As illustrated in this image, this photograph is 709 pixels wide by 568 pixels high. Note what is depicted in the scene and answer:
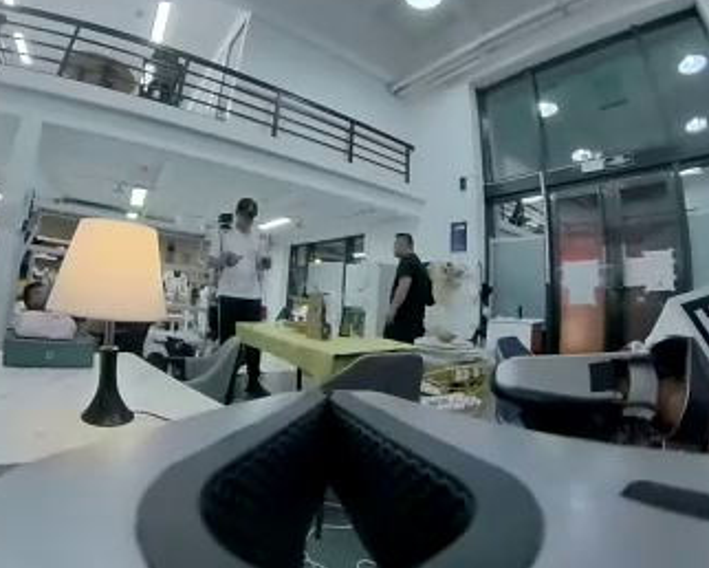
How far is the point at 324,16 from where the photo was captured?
4015 mm

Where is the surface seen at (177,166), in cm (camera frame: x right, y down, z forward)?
(-203.0, -131.7, 333.1)

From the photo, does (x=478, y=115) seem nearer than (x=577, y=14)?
No

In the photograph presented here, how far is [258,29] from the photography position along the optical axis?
3663 millimetres

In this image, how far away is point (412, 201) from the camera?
5.12 m

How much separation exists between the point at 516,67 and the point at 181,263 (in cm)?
523.7

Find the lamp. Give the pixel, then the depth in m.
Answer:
(104, 278), 0.437 m

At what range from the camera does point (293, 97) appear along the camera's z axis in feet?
12.79

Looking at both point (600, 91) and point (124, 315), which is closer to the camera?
point (124, 315)

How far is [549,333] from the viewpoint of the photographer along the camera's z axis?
3984mm

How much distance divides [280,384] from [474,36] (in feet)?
17.56

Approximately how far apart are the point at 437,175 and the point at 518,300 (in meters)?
2.25

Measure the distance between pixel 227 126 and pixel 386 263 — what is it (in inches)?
127.01

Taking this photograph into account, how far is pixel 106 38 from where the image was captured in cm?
290.1

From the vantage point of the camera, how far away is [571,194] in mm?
3790

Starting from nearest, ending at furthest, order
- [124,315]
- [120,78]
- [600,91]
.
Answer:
1. [124,315]
2. [120,78]
3. [600,91]

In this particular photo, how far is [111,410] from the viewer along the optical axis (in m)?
0.49

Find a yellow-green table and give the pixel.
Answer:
(302, 344)

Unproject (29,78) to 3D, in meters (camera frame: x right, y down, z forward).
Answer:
(-2.977, -1.795, 1.862)
